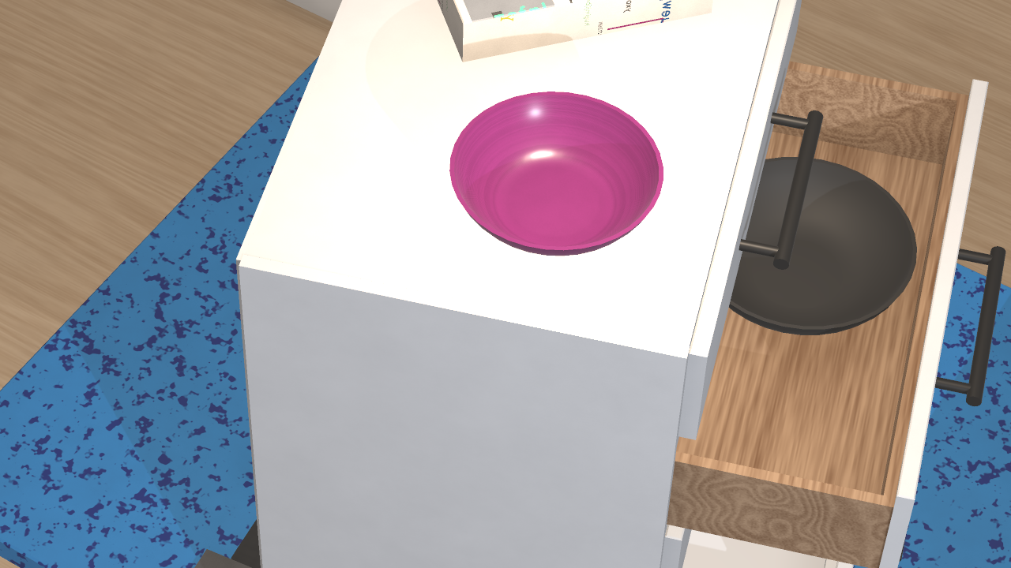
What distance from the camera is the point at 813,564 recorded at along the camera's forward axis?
2.042 metres

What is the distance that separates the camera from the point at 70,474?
2.218m

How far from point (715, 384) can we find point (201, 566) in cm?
50.8

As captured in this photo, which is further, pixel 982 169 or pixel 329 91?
pixel 982 169

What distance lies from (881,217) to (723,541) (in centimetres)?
28.9

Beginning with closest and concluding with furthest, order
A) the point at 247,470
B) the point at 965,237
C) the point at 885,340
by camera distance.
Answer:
the point at 885,340 → the point at 247,470 → the point at 965,237

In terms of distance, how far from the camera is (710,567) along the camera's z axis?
2037mm

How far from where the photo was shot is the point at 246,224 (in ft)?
7.880

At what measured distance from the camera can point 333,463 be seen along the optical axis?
1.828m

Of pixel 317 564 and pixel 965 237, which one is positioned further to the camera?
pixel 965 237

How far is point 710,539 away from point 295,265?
0.516 metres

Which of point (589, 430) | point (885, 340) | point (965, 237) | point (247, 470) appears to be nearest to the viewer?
point (589, 430)

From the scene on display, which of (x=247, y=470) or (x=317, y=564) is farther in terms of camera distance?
(x=247, y=470)

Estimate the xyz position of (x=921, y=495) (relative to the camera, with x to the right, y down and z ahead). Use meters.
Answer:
(0.352, 0.179, 2.229)

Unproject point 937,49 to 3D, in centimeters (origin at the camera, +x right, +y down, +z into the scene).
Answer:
(60.4, -32.9, 368.0)

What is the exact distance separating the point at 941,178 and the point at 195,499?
27.04 inches

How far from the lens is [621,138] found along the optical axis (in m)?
1.734

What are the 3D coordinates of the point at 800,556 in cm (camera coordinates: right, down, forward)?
(22.9, 21.2, 204.6)

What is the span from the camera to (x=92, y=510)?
7.204ft

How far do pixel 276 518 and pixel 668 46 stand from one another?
442mm

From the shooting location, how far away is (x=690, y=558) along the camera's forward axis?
6.700 ft

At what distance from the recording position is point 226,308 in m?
2.338

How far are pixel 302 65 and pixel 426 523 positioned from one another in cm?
184.4
